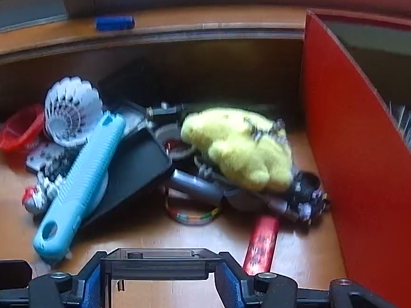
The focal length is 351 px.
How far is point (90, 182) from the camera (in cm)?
28.7
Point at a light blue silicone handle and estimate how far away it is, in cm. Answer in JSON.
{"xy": [80, 185], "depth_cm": 28.6}
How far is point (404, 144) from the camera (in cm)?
15.3
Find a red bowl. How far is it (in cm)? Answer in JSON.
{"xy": [21, 130], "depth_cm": 39.4}
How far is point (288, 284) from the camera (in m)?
0.09
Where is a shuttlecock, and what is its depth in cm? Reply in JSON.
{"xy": [72, 113], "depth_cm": 33.5}
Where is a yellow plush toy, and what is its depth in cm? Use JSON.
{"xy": [237, 143], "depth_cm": 26.1}
